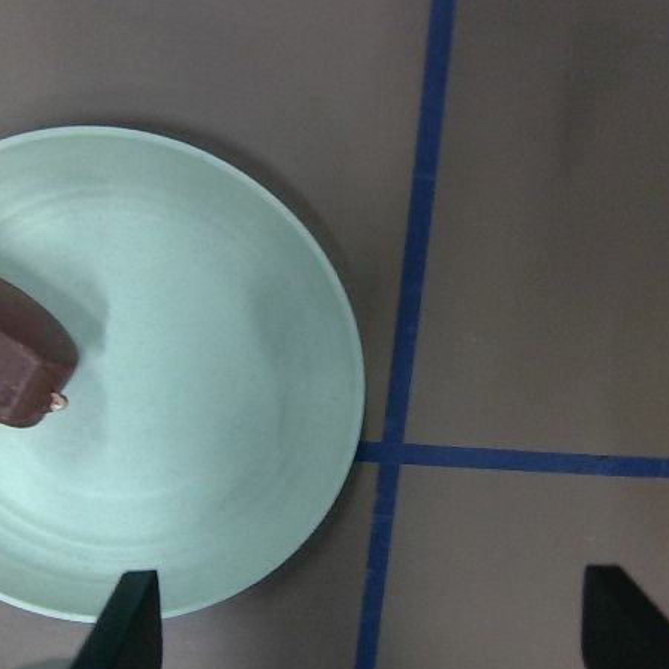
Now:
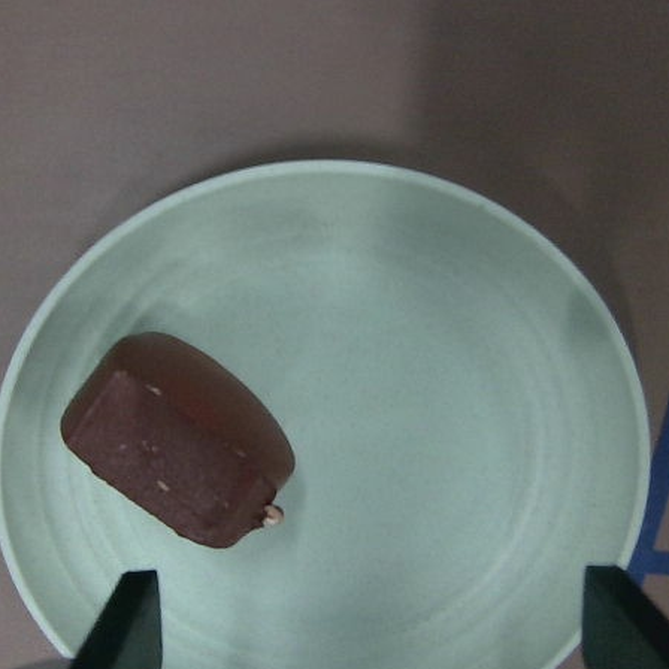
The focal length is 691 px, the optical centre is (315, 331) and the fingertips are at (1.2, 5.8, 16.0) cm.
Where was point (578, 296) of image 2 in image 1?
[296, 233]
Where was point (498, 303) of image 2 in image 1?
[244, 242]
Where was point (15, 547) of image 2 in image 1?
out of view
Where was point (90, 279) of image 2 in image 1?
out of view
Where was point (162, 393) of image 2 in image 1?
out of view
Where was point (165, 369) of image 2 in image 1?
out of view
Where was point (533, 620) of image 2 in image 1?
[300, 500]
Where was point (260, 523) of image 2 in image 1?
[49, 408]
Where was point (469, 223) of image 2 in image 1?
[205, 175]
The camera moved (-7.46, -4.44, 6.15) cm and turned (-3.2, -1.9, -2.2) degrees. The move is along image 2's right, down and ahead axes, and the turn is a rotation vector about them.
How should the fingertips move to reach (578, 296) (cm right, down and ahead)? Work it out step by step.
Same point in image 1: (296, 233)
Lens distortion: small
Without the rotation = (296, 233) rotated by (3.2, 1.9, 2.2) degrees = (323, 193)
Shift in x = 323 - 578 = -255 px
Pixels from centre = 323 - 315 = 8 px
Depth = (focal length · move right - pixels from centre · move ahead) / shift = (691 · (-7.46) - 8 · 6.15) / (-255) = (-5154.86 - 49.2) / (-255) = -5204.06 / (-255) = 20.4 cm
Right of the camera = (x - centre x) · depth / focal length = (578 - 315) · 20.4 / 691 = 7.8 cm
Down from the camera = (y - centre y) · depth / focal length = (296 - 331) · 20.4 / 691 = -1.0 cm
Offset = (right, down, depth) - fingertips = (7.8, -1.0, 20.4) - (1.2, 5.8, 16.0) = (6.6, -6.8, 4.4) cm
Is that point where the fingertips would close? no
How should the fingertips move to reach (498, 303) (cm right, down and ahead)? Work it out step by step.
Same point in image 1: (244, 242)
Lens distortion: small
Without the rotation = (244, 242) rotated by (3.2, 1.9, 2.2) degrees = (271, 201)
Shift in x = 271 - 498 = -227 px
Pixels from centre = 271 - 315 = -44 px
Depth = (focal length · move right - pixels from centre · move ahead) / shift = (691 · (-7.46) - (-44) · 6.15) / (-227) = (-5154.86 - (-270.6)) / (-227) = -4884.26 / (-227) = 21.5 cm
Right of the camera = (x - centre x) · depth / focal length = (498 - 315) · 21.5 / 691 = 5.7 cm
Down from the camera = (y - centre y) · depth / focal length = (303 - 331) · 21.5 / 691 = -0.9 cm
Offset = (right, down, depth) - fingertips = (5.7, -0.9, 21.5) - (1.2, 5.8, 16.0) = (4.5, -6.7, 5.5) cm
Is that point where the fingertips would close? no
